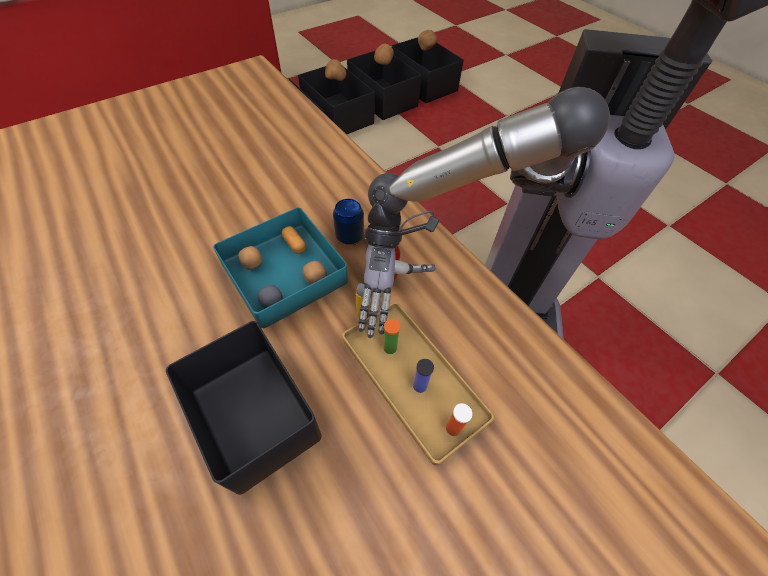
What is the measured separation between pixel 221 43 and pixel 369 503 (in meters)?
2.33

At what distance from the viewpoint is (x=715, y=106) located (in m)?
2.82

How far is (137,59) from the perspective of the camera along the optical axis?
6.316 feet

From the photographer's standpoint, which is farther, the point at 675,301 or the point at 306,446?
the point at 675,301

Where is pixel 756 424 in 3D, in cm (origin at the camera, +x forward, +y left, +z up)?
(154.6, -143.5, -52.6)

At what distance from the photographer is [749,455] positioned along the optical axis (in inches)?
58.26

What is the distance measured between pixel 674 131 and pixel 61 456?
3392 mm

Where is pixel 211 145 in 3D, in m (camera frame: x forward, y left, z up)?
(1.084, 0.466, 0.385)

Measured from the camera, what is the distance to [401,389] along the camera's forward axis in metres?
0.71

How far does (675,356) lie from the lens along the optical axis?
5.583ft

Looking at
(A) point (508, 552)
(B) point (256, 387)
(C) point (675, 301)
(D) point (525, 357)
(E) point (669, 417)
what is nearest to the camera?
(A) point (508, 552)

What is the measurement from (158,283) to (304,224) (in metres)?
0.32

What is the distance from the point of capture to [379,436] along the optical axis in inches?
26.18

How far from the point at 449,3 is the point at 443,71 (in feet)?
5.26

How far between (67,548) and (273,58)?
7.957 feet

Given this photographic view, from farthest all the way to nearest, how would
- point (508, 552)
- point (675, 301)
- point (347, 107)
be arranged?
point (347, 107)
point (675, 301)
point (508, 552)

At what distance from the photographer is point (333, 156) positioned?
3.519ft

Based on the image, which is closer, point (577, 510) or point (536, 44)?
point (577, 510)

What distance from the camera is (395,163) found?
2.37m

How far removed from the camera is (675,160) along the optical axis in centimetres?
246.1

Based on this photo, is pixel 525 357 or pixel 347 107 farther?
pixel 347 107

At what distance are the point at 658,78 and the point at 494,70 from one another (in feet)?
8.84

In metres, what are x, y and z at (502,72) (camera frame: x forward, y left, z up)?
(3.001, -0.886, 1.611)
